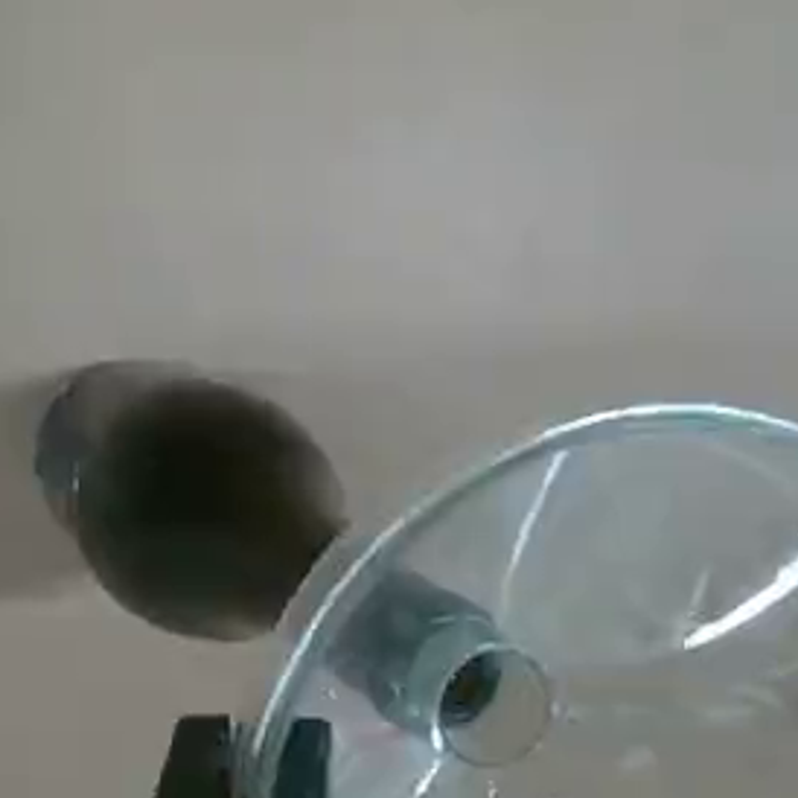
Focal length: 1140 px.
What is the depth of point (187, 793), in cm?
12.8
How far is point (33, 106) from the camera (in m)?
0.464
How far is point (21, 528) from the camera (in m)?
0.479
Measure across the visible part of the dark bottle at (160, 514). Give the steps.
True size ≈ 7.8 cm
Edge pixels: (107, 590), (247, 392)
Apparent size = √((247 - 107)² + (590 - 392)²) = 242 px
